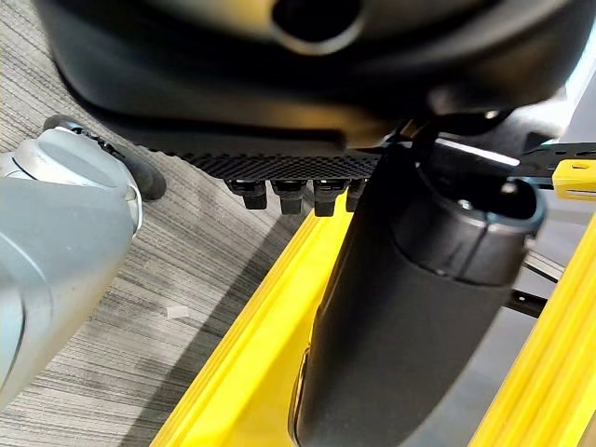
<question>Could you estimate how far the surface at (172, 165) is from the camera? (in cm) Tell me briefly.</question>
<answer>Roughly 52.9 cm.</answer>
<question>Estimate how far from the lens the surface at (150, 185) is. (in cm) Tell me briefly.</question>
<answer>Maybe 51.2 cm.</answer>
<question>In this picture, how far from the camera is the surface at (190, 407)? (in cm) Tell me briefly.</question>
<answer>45.4 cm from the camera.</answer>
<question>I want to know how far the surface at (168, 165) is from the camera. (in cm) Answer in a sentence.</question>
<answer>Its depth is about 52.5 cm.</answer>
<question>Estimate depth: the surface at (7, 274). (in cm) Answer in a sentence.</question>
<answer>I'd say 12.2 cm.</answer>
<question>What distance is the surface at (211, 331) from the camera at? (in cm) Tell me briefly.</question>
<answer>Depth: 63.7 cm.</answer>
